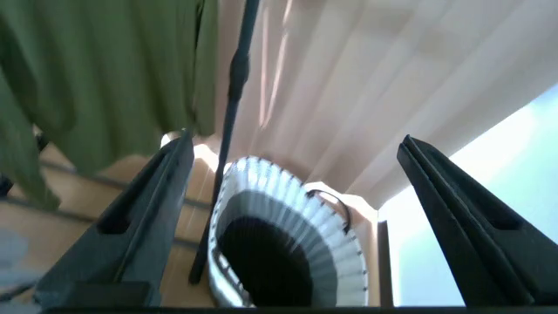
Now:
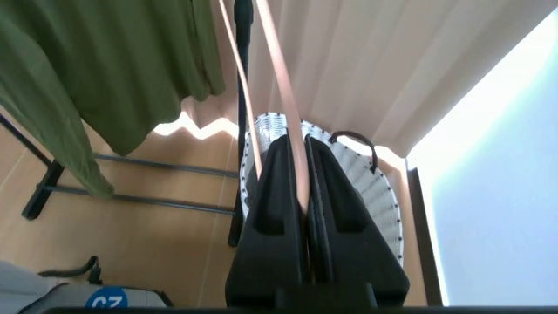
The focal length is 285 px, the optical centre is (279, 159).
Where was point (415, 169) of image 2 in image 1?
[385, 222]
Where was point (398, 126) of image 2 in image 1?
[375, 179]
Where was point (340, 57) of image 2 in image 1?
[329, 109]
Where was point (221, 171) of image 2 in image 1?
[192, 200]
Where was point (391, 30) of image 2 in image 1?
[381, 93]
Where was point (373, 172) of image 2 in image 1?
[346, 233]
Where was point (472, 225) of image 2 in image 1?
[434, 293]
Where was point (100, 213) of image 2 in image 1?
[53, 230]
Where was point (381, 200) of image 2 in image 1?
[350, 261]
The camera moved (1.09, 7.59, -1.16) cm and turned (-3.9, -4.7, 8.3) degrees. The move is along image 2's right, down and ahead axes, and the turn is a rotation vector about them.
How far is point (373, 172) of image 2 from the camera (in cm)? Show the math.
Same point in image 1: (346, 233)
Lens distortion: small
Without the rotation = (346, 233) rotated by (3.9, 4.7, -8.3) degrees = (379, 202)
Shift in y = 202 - 172 = 30 px
Pixels from centre = 202 - 159 = 43 px
Depth = (focal length × move down - pixels from centre × move ahead) / shift = (285 × 7.59 - 43 × (-1.16)) / 30 = (2163.15 - (-49.88)) / 30 = 2213.03 / 30 = 73.8 cm
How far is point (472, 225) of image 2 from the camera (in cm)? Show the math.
Same point in image 1: (434, 293)
Lens distortion: small
Without the rotation = (434, 293) rotated by (3.9, 4.7, -8.3) degrees = (478, 251)
Shift in y = 251 - 225 = 26 px
Pixels from centre = 251 - 159 = 92 px
Depth = (focal length × move down - pixels from centre × move ahead) / shift = (285 × 7.59 - 92 × (-1.16)) / 26 = (2163.15 - (-106.72)) / 26 = 2269.87 / 26 = 87.3 cm
